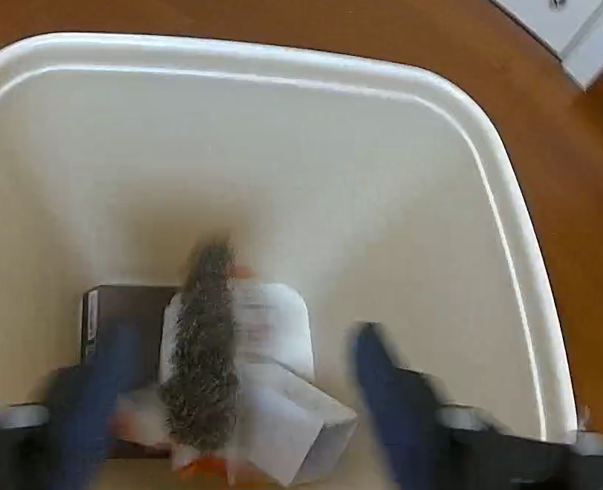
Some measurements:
What distance separates pixel (395,82) from the camera in mm? Roughly is fine. Number only. -> 217
Point to the bin. -> (482,186)
Find the depth of pixel (99,163). I need it in mm. Roughly is fine. Number only. -> 219
